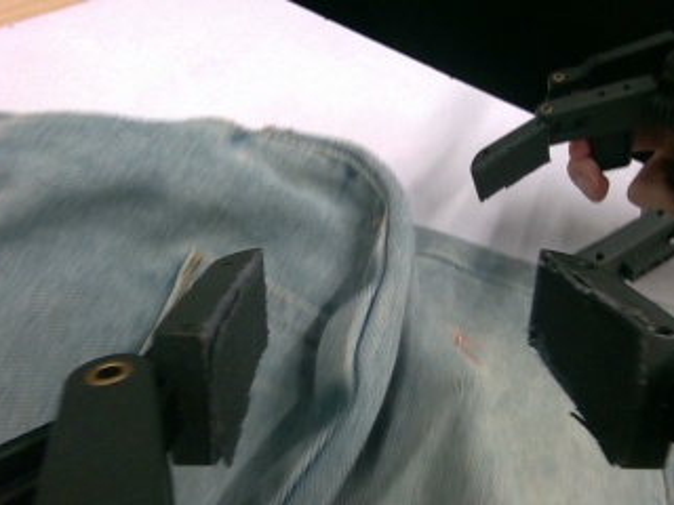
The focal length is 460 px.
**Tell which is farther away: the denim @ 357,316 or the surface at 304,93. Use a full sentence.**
Comparing how far the denim @ 357,316 and the surface at 304,93 are from the camera, the farther is the surface at 304,93.

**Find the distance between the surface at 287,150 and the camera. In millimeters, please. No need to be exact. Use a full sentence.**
The surface at 287,150 sits 248 mm from the camera.

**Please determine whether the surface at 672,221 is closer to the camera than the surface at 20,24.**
Yes

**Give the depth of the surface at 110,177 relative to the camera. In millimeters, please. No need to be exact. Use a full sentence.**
The distance from the camera to the surface at 110,177 is 213 mm.

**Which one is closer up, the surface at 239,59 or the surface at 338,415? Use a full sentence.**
Between the surface at 239,59 and the surface at 338,415, the one more in the foreground is the surface at 338,415.

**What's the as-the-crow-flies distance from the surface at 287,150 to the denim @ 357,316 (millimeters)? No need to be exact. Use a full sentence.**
The direct distance between the surface at 287,150 and the denim @ 357,316 works out to 105 mm.

